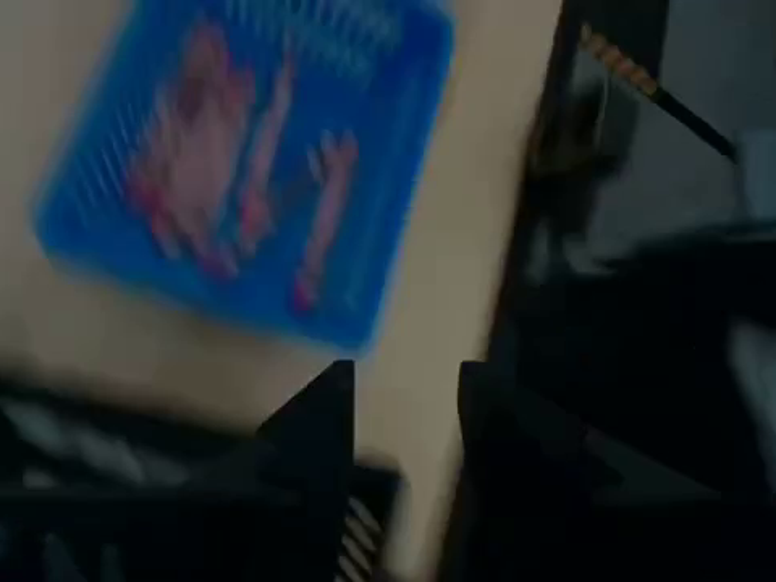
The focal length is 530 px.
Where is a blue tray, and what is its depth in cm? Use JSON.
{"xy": [371, 46], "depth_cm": 24.1}
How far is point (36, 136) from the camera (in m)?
0.20
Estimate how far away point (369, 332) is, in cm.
18.6
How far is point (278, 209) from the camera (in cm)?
23.4
